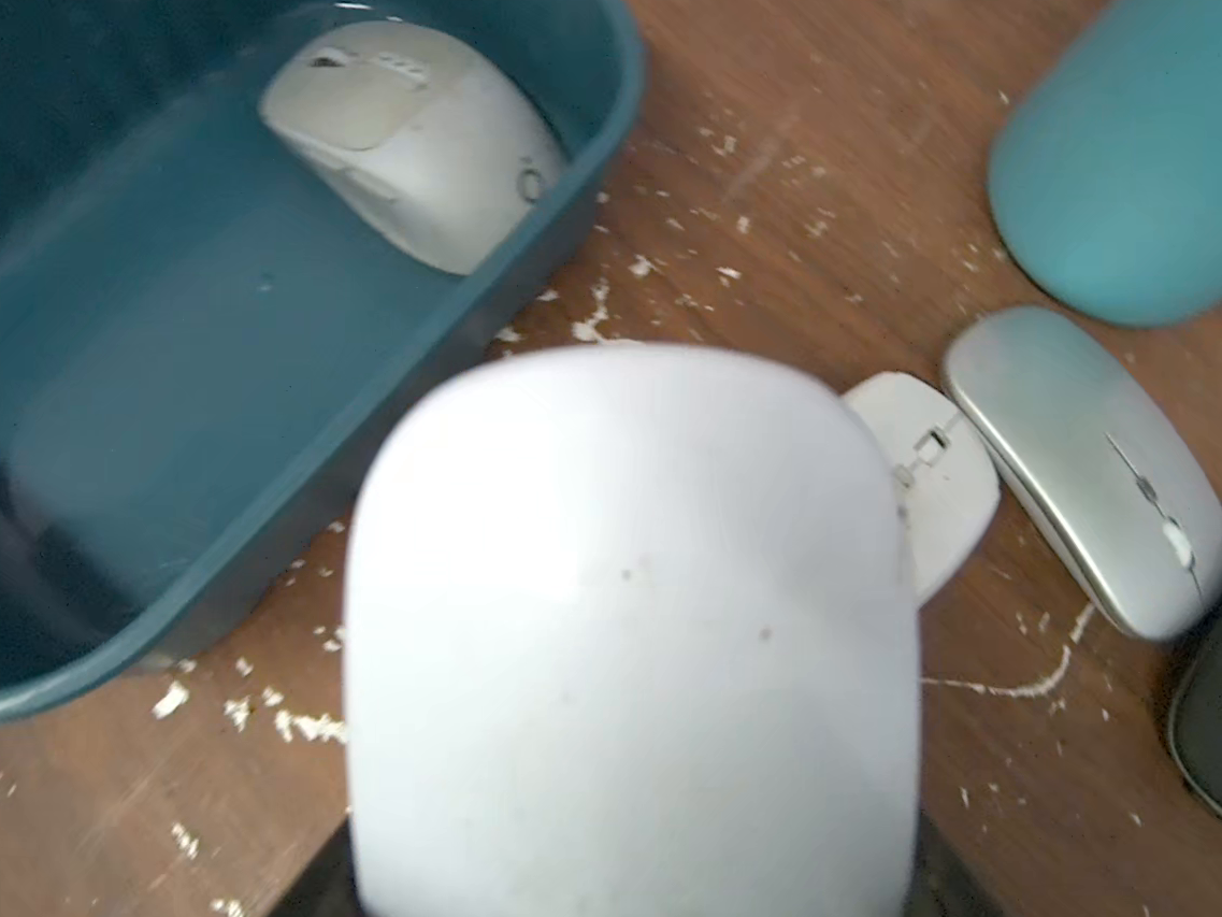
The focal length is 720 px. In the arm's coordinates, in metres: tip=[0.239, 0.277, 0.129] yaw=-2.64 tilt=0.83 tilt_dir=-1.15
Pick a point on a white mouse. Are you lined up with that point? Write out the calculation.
White mouse: pixel (627, 688)
Going straight down, the gripper lands at: (626, 837)
Gap right in the picture ~ -0.004 m
Gap up in the picture ~ 0.016 m
Picture right, in the arm's axes = (cos(yaw), sin(yaw)) = (cos(-2.64), sin(-2.64)) = (-0.877, -0.481)
Picture up, in the arm's axes = (-sin(yaw), cos(yaw)) = (0.481, -0.877)
Move = gap right * picture right + gap up * picture up = -0.004 * (-0.877, -0.481) + 0.016 * (0.481, -0.877) = (0.011, -0.012) m
Target = tip + move = (0.239, 0.277) + (0.011, -0.012) = (0.250, 0.265) m
Distance to move = sqrt(0.011**2 + (-0.012)**2) = 0.016 m
Lined up (within 0.02 m)? 0.016 < 0.02, so yes
